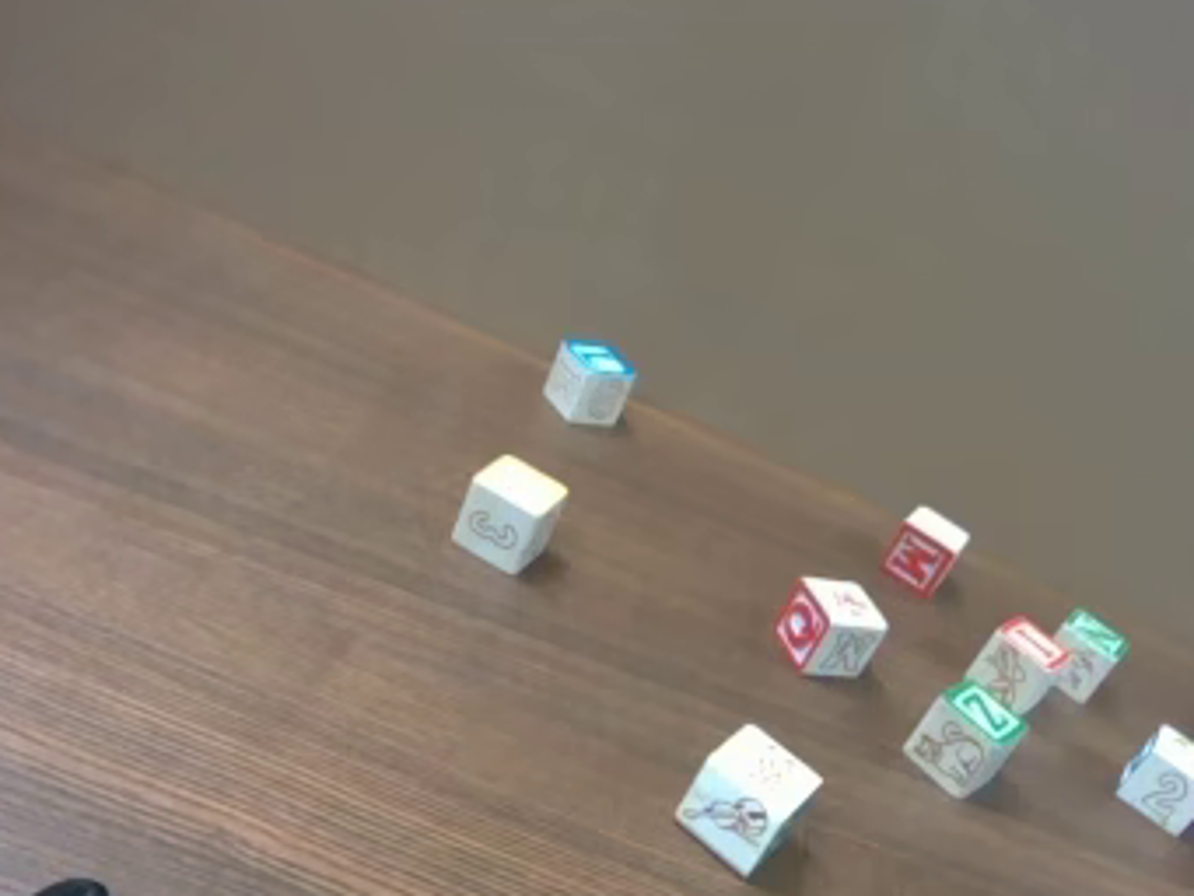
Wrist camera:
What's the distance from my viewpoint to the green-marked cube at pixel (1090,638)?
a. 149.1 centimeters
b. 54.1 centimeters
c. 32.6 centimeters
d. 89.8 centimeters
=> b.
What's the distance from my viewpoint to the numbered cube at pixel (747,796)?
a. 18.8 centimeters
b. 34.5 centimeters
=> b.
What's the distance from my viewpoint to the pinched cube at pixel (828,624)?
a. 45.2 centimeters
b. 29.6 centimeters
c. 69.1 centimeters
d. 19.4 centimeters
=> a.
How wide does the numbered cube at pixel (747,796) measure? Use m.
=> 0.031 meters
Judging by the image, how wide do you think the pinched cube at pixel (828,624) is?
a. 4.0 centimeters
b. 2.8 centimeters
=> a.
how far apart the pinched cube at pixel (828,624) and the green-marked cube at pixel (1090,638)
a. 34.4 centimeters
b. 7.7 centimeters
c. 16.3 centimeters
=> c.
